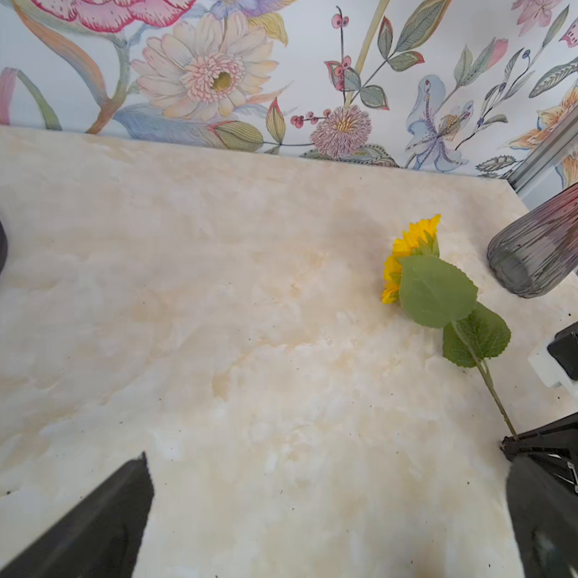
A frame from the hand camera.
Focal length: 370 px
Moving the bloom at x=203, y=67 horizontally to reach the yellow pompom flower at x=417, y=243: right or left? right
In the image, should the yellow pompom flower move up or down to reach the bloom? up
